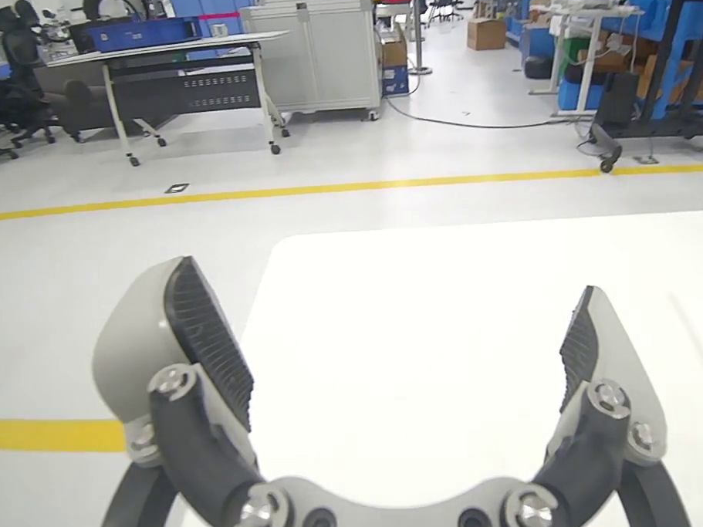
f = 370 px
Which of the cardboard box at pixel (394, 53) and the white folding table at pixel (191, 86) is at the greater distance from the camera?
the cardboard box
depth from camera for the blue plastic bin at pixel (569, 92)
3.021 m
